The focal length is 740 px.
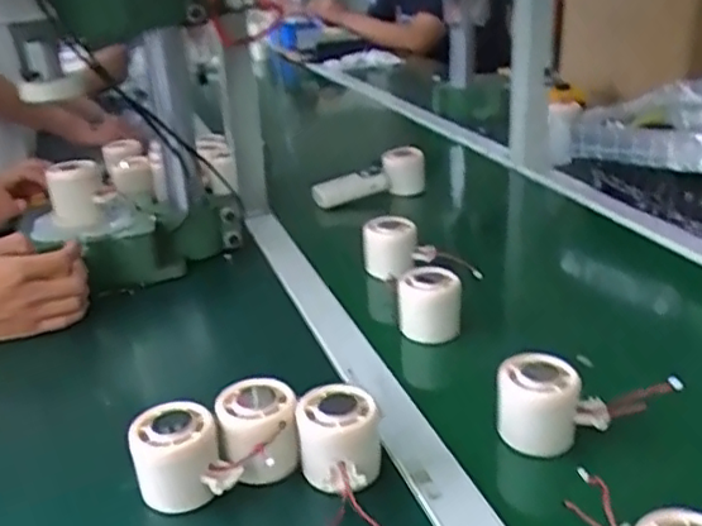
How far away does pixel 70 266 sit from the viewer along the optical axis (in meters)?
0.749

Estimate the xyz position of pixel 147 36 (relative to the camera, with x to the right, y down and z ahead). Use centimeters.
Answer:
(-24.7, -27.5, 90.0)

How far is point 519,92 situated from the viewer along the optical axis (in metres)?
1.154

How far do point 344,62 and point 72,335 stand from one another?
1.589 metres

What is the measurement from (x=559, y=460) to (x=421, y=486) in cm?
10.6

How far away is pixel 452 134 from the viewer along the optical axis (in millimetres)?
1225

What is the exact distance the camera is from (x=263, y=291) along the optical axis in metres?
0.879

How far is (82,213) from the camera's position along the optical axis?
2.726 ft

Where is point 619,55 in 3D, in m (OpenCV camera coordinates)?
(0.576, -0.447, 1.594)

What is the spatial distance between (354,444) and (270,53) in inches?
85.70

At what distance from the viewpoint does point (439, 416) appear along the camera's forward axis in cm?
73.3

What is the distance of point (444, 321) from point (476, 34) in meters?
0.951

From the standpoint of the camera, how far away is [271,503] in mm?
535

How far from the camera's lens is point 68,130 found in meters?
1.242

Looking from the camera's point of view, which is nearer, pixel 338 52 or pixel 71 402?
pixel 71 402

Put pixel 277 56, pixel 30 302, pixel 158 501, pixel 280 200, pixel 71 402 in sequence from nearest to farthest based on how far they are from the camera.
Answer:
pixel 158 501
pixel 30 302
pixel 71 402
pixel 280 200
pixel 277 56

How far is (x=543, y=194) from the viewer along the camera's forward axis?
1.194m

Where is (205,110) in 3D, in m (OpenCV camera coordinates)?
(-0.207, -0.217, 1.059)

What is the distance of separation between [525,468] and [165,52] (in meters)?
0.624

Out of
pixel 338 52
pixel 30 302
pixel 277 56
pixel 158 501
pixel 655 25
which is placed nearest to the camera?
pixel 158 501

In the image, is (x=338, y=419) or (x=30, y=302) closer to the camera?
(x=338, y=419)

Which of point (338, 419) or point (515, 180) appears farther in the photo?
point (515, 180)

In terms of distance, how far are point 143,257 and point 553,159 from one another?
25.66 inches
